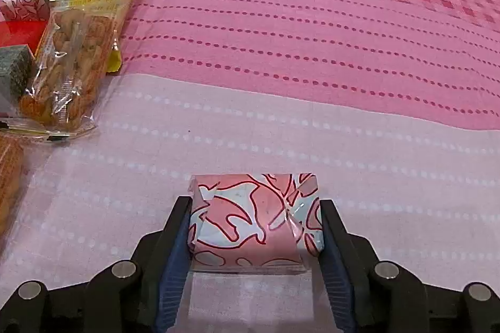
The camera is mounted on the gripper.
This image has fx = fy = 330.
Scanning the picture right to left like Arabic text, which would you reach first, the pink-and-white patterned snack block near [251, 222] or the red packet near [1, 33]?
1. the red packet
2. the pink-and-white patterned snack block
Answer: 2
To push the red packet near [1, 33] toward the pink-and-white patterned snack block near [251, 222], which side of the red packet near [1, 33] does my hand go on, right or left, from the camera's view?
1. left
2. right
Answer: 1
